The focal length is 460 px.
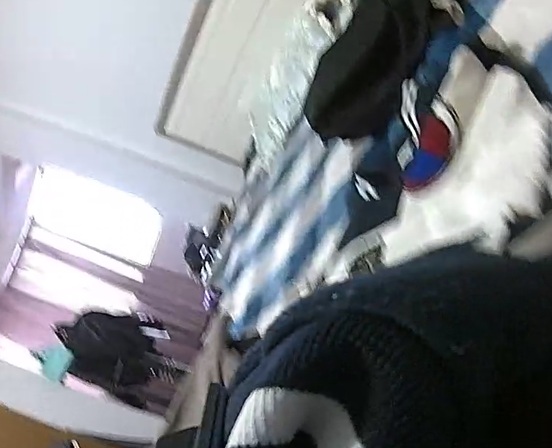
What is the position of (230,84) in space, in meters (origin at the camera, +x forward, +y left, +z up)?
(2.228, 0.224, 0.708)

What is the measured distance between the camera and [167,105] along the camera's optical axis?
236.1 cm

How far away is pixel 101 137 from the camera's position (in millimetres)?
2596

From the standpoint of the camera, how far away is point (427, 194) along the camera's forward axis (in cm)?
43.4

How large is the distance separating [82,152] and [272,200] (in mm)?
1611

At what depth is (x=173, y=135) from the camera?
8.174ft

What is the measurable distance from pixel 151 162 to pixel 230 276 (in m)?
1.208

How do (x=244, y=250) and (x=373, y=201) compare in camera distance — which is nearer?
(x=373, y=201)

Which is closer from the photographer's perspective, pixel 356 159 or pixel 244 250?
pixel 356 159

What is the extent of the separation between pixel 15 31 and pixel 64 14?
366 millimetres

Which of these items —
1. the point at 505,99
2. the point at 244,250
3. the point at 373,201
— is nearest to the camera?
the point at 505,99

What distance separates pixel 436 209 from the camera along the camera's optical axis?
1.335 feet

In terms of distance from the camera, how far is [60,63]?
227.5cm

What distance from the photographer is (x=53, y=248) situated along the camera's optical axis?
4107mm

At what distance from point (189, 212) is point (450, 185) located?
8.451 ft

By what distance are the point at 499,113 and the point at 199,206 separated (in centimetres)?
255.6

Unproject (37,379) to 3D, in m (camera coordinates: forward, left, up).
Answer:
(2.667, 1.622, -1.018)

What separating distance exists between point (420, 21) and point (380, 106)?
0.179 meters

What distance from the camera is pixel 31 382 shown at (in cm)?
261.5

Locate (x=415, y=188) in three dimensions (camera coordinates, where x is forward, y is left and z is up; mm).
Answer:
(463, -145, 40)

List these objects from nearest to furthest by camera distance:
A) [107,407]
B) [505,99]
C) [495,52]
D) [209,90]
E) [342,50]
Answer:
[505,99]
[495,52]
[342,50]
[209,90]
[107,407]

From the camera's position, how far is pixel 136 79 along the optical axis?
90.41 inches

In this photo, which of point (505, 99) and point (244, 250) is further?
point (244, 250)
